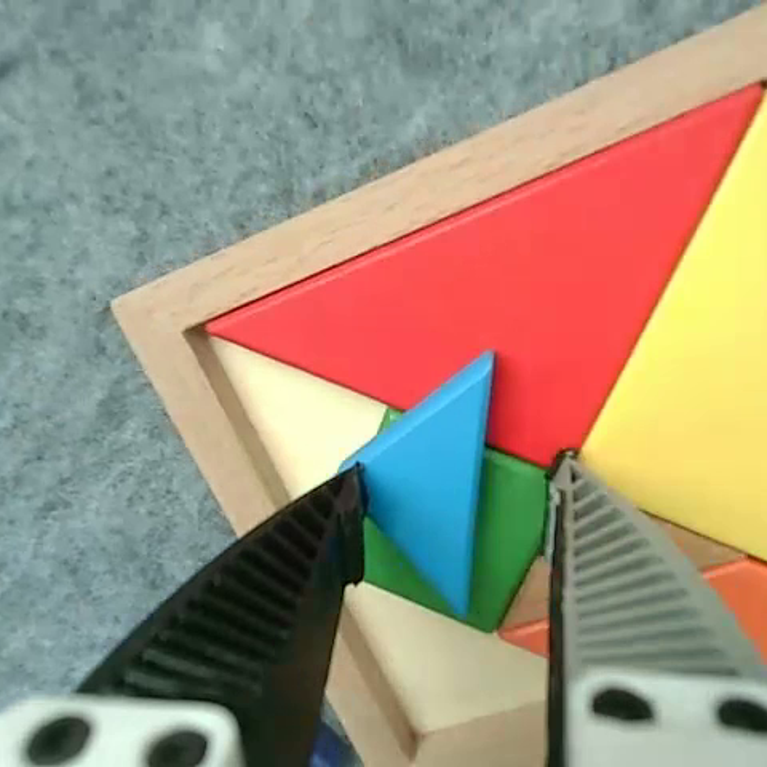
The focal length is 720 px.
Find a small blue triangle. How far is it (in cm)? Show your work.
Location: (422, 464)
Endpoints: (362, 472), (478, 484)
Size in pixels = √((478 − 362)² + (484 − 472)²) = 117 px
Real size ≈ 2.0 cm
Distance = focal length × real size ÷ size in pixels = 720 × 2.0 ÷ 117 = 12.3 cm
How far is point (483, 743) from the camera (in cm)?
15.4
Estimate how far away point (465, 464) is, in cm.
11.8
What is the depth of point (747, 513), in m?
0.129
